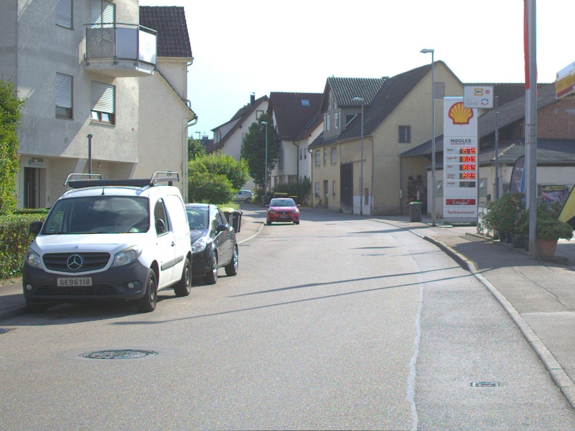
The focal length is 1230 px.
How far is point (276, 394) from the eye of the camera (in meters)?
9.80

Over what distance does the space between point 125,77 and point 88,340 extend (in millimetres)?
28626

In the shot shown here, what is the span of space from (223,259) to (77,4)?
60.9 feet

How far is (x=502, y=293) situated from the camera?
19.4m

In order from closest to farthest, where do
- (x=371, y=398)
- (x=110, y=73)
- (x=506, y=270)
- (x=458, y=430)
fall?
(x=458, y=430)
(x=371, y=398)
(x=506, y=270)
(x=110, y=73)

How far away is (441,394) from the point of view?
9815mm

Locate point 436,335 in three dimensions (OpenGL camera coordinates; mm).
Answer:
(1695, -1357, -13956)

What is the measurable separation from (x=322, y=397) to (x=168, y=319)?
6611 mm

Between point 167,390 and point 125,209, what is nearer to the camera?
point 167,390

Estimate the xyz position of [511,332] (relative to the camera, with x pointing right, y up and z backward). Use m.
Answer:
(2.58, -1.33, -14.11)

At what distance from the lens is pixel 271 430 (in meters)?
8.19

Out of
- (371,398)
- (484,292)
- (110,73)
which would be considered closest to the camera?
(371,398)

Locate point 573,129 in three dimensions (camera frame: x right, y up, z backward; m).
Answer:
(17.68, 5.30, -75.87)

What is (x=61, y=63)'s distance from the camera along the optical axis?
3741 centimetres

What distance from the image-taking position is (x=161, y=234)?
1734cm

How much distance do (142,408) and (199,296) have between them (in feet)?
35.0

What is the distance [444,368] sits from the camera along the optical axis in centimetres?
1123

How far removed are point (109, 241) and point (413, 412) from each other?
8630mm

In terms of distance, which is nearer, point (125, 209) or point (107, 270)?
point (107, 270)

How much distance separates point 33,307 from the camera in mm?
17042

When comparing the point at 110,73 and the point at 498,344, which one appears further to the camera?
the point at 110,73

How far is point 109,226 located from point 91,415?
1018 centimetres

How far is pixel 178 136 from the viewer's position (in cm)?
5507
